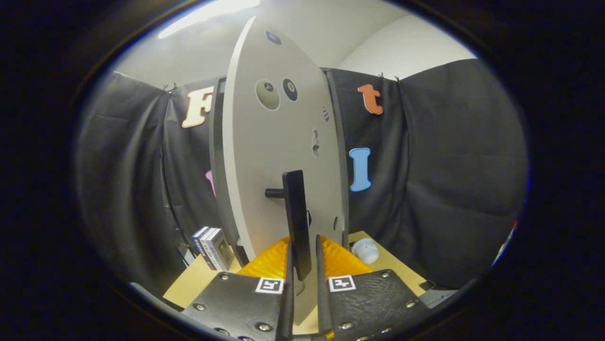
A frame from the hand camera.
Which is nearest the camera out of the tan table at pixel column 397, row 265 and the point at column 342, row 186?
the point at column 342, row 186
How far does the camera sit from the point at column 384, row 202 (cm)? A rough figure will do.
107 cm
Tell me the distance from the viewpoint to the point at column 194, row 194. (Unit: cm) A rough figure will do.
78 cm
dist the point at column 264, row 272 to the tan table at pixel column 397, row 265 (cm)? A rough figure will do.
76 cm
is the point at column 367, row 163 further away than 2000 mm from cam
no
